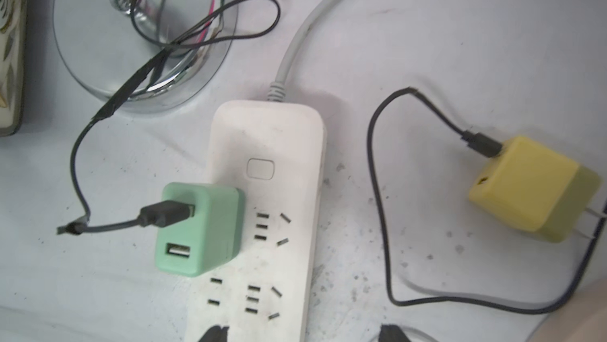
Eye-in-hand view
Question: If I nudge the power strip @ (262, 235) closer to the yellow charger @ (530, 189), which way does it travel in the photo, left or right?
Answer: right

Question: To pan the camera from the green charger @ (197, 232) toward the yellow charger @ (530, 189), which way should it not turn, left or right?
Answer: left

